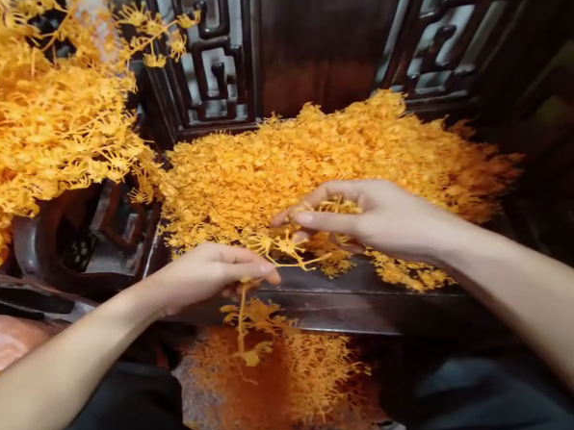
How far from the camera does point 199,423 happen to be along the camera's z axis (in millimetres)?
537

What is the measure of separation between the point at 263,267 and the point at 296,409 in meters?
0.45

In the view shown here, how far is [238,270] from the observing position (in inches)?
10.03

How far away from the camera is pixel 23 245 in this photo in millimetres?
232

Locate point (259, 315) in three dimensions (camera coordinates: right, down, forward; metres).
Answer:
(-0.032, 0.175, 0.387)

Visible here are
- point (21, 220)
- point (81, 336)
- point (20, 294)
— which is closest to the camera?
point (81, 336)

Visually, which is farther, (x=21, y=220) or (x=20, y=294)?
(x=20, y=294)

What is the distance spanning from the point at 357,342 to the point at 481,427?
1.044ft

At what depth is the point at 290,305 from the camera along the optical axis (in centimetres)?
43.9

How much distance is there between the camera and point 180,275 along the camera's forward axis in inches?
8.72

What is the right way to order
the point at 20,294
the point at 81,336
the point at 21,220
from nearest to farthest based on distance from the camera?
the point at 81,336, the point at 21,220, the point at 20,294

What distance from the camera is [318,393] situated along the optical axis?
47.2 cm

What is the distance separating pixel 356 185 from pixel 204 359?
0.58m

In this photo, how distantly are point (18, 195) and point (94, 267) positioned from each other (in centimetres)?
77.2

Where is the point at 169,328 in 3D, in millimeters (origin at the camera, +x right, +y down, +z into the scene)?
(-254, 335, 600)

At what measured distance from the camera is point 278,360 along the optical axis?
19.46 inches

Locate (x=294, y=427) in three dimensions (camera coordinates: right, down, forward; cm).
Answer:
(2.8, 52.0, 50.0)

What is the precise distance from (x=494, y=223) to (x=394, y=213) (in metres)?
0.36

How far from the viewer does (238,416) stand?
51.9cm

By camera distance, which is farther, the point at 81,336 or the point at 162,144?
the point at 162,144

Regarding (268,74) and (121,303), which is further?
(268,74)

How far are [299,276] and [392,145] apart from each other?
0.979 ft

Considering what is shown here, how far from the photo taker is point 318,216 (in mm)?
293
